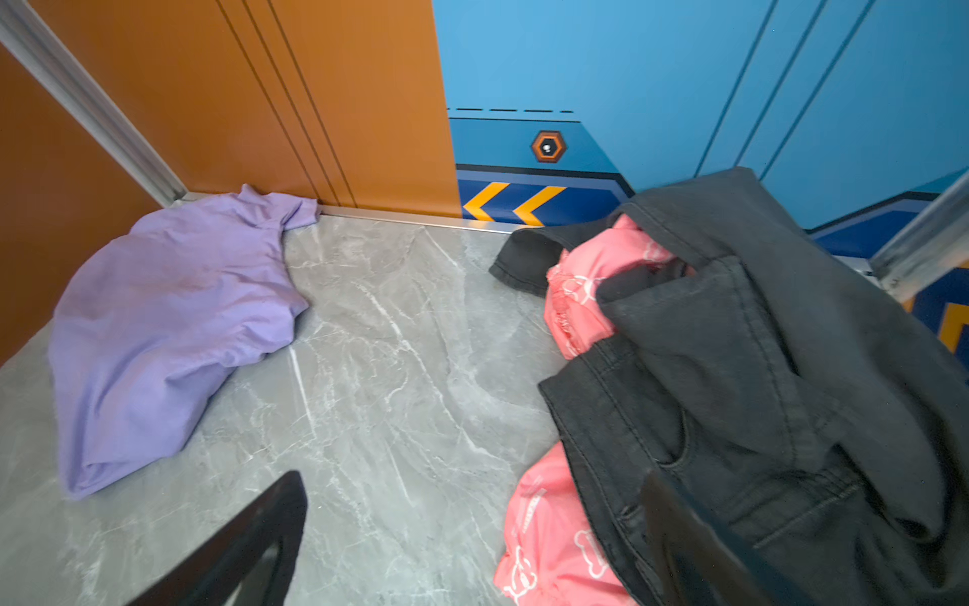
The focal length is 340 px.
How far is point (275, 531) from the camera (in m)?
0.081
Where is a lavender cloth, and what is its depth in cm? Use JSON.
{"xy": [183, 301], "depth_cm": 44.9}
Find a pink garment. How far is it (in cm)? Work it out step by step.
Position in the image: (553, 566)
Edges: (496, 570), (589, 527)
Apparent size = √((589 − 496)² + (570 − 527)²) = 102 px
True size ≈ 8.4 cm
Distance from the camera = focal length × true size ÷ apparent size = 340 × 8.4 ÷ 102 = 28.0 cm
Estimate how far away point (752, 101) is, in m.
0.361
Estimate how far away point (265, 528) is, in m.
0.077
